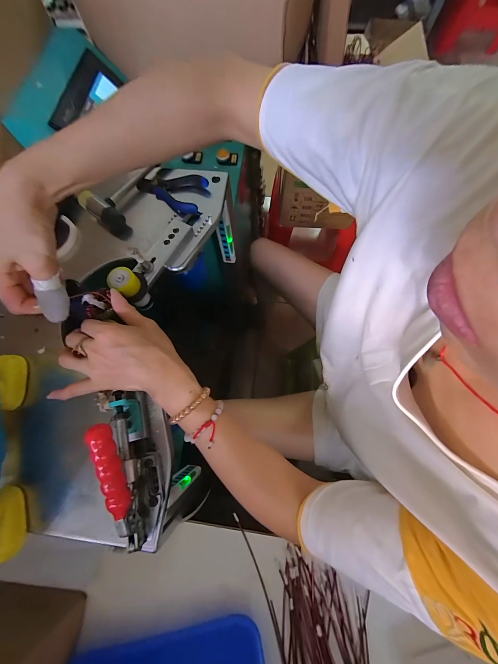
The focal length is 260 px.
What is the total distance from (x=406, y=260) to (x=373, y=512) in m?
0.231

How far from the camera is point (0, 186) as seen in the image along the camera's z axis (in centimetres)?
22.2

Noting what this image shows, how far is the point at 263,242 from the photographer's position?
69.7 cm

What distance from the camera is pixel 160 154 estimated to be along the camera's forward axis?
0.263 metres

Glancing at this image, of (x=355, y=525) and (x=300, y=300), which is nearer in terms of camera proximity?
(x=355, y=525)

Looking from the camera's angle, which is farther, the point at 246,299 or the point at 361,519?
the point at 246,299

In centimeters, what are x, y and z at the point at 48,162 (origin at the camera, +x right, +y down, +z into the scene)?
(-17.5, -14.7, 22.5)

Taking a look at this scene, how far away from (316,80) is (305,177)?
0.070m

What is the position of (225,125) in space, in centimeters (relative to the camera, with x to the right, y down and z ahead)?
(-2.3, -20.4, 25.6)

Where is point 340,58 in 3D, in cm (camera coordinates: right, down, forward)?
(27.5, -81.8, 77.4)

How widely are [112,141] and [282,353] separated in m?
0.952

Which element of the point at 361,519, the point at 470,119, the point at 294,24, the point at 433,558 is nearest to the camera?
the point at 470,119

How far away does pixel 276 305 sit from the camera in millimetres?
1058

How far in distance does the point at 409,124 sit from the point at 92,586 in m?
0.650

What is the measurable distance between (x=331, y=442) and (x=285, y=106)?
501 millimetres

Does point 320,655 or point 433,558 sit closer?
point 433,558

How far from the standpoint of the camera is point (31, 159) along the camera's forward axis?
0.218m

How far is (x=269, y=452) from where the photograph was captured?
30.8 cm

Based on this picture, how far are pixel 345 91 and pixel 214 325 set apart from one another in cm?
85.9

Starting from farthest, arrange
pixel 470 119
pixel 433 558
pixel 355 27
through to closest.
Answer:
pixel 355 27, pixel 433 558, pixel 470 119

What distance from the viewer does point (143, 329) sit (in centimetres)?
30.0

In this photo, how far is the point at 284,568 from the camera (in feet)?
1.187

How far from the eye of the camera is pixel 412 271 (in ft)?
0.791
